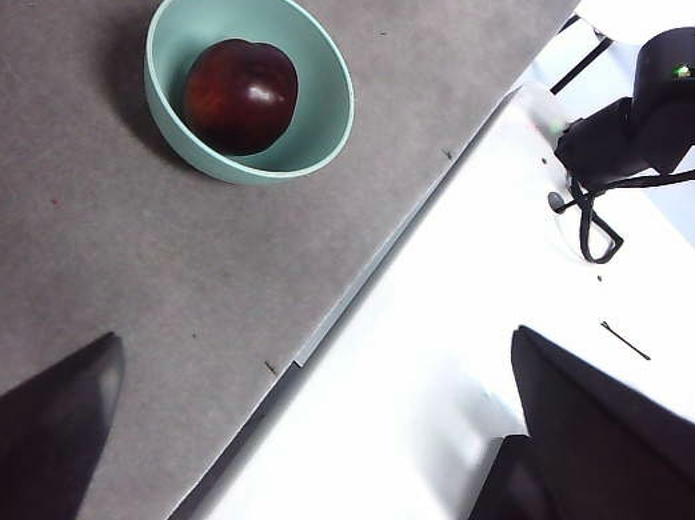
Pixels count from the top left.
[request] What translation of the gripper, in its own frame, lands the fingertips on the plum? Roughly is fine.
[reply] left by 4 cm, up by 1 cm and forward by 21 cm
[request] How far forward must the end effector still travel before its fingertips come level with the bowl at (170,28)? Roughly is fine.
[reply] roughly 23 cm
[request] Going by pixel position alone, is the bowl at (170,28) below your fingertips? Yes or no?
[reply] no
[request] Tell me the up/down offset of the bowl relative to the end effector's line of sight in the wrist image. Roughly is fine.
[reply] up by 4 cm
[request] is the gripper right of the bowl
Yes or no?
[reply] yes
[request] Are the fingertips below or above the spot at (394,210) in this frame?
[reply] below
